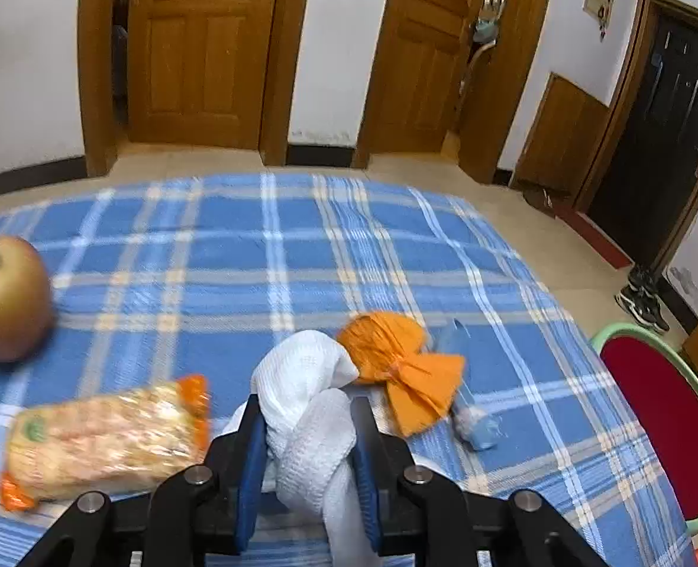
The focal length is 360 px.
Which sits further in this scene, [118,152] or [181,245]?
[118,152]

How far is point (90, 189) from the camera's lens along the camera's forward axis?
4.283 ft

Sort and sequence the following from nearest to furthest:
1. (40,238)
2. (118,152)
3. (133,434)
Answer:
(133,434) → (40,238) → (118,152)

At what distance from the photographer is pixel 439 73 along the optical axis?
1991 millimetres

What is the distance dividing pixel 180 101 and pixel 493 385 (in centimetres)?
199.0

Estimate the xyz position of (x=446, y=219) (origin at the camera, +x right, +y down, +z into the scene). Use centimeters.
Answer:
(9.5, -6.3, 34.4)

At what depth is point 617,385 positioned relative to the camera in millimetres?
224

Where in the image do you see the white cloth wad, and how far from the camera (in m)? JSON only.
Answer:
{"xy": [312, 425], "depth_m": 0.095}

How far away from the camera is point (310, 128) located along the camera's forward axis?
1642 millimetres

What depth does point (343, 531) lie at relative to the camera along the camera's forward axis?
8.3 cm

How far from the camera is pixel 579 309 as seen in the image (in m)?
1.34

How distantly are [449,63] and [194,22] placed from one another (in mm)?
1530

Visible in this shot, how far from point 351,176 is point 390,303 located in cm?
165.6

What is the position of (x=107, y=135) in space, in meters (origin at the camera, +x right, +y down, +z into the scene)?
(-1.153, -0.758, 1.389)

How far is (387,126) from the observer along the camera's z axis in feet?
6.75

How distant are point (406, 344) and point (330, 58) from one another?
64.24 inches

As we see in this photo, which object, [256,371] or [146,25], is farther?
[146,25]

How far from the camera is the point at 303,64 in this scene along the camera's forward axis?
1.41 metres
